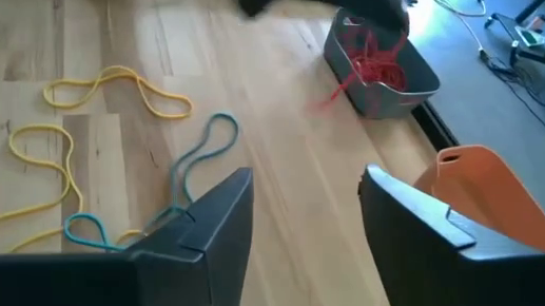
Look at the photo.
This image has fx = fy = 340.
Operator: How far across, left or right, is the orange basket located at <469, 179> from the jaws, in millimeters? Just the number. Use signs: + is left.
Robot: -207
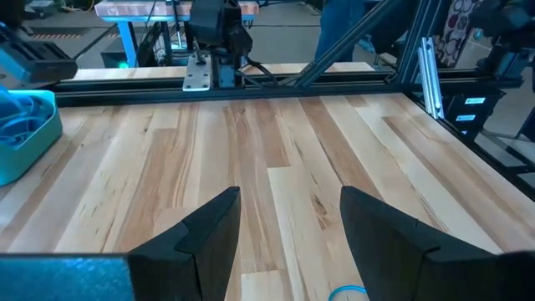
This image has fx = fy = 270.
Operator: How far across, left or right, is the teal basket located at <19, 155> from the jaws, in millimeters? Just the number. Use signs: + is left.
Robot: 320
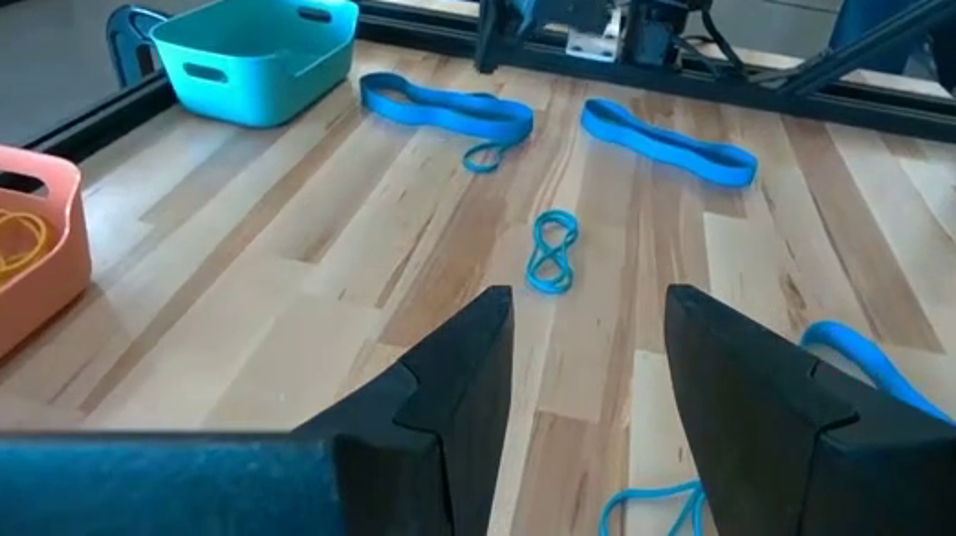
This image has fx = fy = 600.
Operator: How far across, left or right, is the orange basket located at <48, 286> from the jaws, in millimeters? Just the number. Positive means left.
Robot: 231
